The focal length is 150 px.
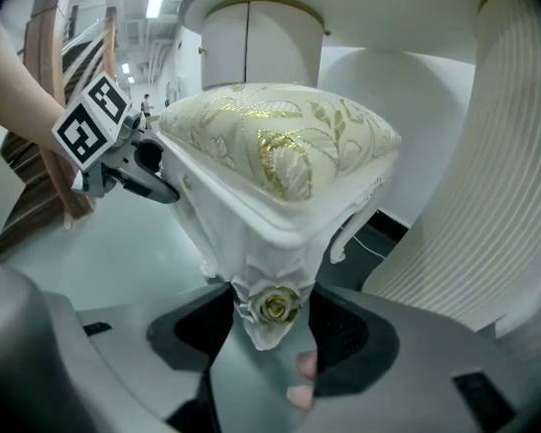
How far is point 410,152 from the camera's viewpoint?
326 millimetres

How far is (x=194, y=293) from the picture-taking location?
7.3cm

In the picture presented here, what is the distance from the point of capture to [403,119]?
296 millimetres

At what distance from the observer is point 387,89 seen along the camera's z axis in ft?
0.924

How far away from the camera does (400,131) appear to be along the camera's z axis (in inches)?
12.54

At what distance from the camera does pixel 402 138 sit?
0.324 m

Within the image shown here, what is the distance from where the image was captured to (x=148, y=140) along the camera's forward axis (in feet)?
0.610

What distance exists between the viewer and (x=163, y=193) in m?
0.183

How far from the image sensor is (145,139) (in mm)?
183
